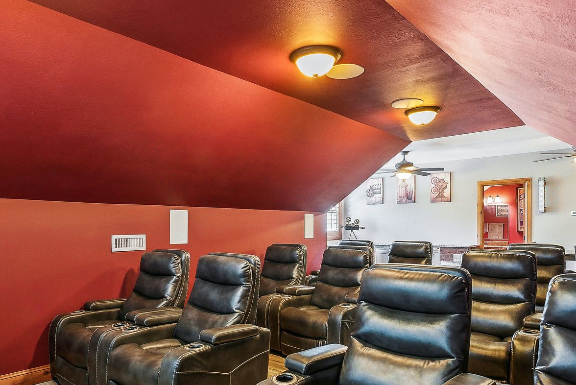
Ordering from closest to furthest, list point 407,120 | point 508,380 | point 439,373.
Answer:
1. point 439,373
2. point 508,380
3. point 407,120

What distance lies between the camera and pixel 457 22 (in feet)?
6.13

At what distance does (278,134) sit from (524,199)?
667 centimetres

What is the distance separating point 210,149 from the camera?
385 centimetres

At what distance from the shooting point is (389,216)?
10398mm

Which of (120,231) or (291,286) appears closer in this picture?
(120,231)

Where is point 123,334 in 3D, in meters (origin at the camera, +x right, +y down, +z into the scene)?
(-1.13, 0.98, 2.68)

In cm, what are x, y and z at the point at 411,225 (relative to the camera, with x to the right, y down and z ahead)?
(291, 83, 1002)

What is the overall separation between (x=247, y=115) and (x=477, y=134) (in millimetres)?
4534

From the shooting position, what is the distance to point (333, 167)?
524 cm

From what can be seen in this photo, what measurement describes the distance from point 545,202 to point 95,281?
8.27 m

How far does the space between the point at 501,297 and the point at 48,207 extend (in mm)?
3753

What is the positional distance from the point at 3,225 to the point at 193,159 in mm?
1664

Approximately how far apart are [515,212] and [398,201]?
8.08 ft

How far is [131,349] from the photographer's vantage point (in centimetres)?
256

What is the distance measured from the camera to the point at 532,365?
2519mm

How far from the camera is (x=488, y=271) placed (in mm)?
3315

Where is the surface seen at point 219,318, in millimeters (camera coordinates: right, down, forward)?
(-491, 900, 2824)

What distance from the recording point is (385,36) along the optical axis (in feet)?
8.44

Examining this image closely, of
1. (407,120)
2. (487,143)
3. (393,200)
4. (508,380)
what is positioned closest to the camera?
(508,380)

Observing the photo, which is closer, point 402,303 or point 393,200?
point 402,303

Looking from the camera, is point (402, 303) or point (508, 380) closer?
point (402, 303)

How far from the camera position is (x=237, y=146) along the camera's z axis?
4.00 meters
